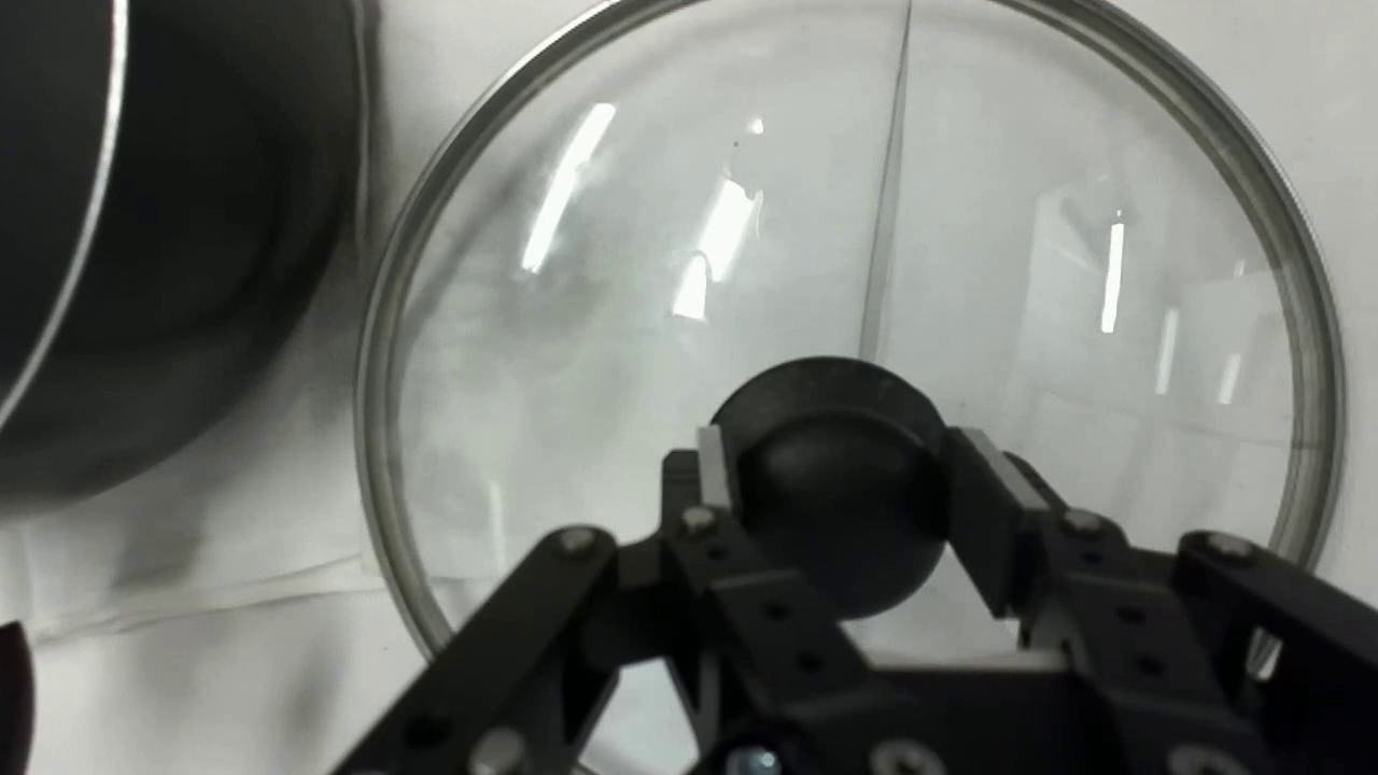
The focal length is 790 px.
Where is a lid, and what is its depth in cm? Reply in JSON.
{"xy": [944, 189], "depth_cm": 21.5}
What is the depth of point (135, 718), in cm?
26.9
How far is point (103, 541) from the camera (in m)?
0.259
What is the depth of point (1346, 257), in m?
0.206
